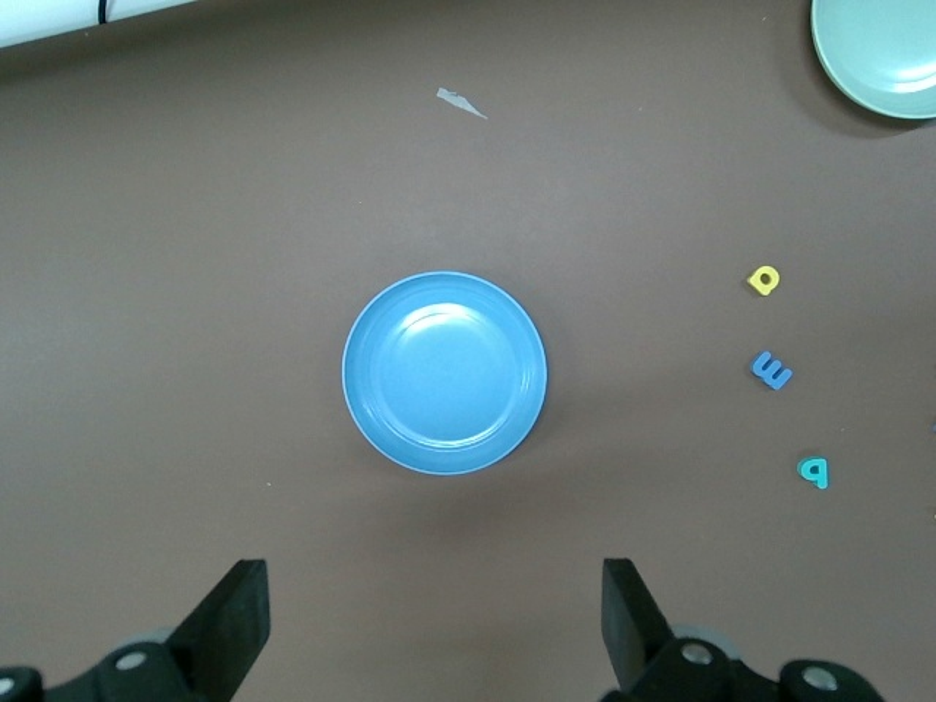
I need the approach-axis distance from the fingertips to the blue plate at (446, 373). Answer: 40.2 centimetres
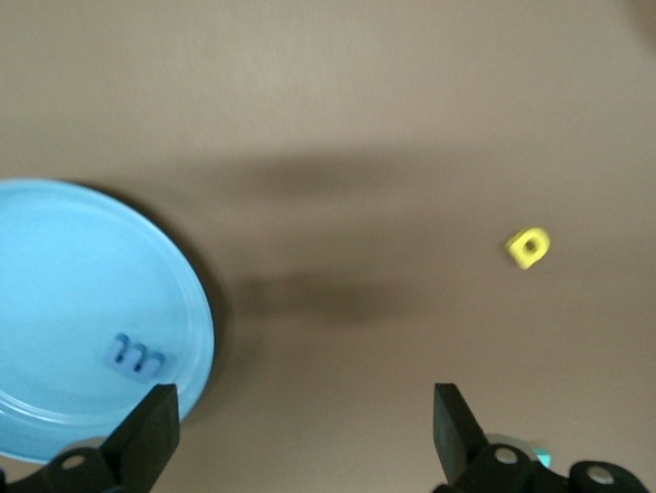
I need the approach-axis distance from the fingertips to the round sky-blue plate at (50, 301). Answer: 12.4 centimetres
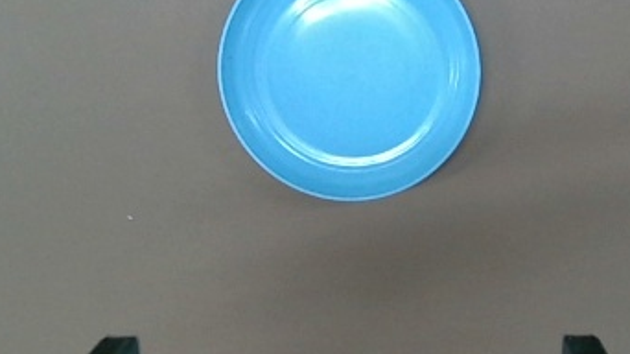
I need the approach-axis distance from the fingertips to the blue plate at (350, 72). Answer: 39.4 centimetres
